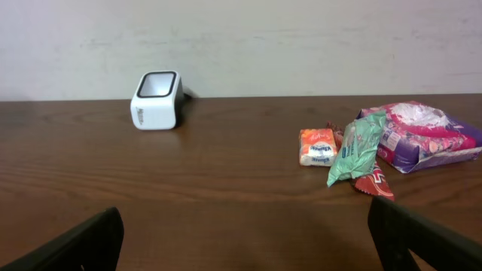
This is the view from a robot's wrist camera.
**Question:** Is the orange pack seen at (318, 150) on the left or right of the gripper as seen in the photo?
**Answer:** Hmm, right.

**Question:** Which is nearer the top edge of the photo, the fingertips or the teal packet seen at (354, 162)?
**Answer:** The teal packet seen at (354, 162) is nearer the top of the photo than the fingertips.

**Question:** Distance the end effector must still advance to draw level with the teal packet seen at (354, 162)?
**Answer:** About 198 mm.

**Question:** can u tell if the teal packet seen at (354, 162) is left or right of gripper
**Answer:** Right, that's it.

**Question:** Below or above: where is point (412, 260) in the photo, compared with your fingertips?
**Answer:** In the photo, point (412, 260) is below the fingertips.

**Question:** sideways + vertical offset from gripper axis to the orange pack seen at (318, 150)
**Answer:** To line the gripper up with the orange pack seen at (318, 150) in its own frame, it should move 118 mm right and 102 mm down.

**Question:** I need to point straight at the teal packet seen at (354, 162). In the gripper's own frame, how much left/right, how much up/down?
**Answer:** Move the gripper 147 mm right and 92 mm down.

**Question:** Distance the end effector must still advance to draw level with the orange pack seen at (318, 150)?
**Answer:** Roughly 250 mm ahead of the tips.

